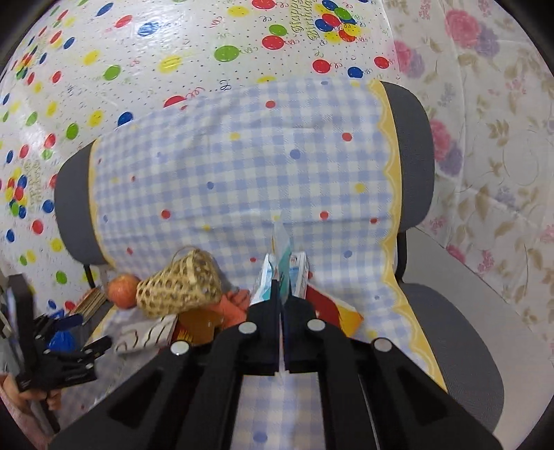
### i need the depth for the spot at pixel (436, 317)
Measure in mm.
233 millimetres

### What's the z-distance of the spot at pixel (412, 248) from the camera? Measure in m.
0.590 metres

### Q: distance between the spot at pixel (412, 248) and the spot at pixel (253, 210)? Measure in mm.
553 millimetres

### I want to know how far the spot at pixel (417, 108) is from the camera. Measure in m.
0.257 metres

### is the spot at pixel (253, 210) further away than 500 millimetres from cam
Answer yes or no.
no

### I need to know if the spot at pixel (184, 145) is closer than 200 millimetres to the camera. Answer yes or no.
no

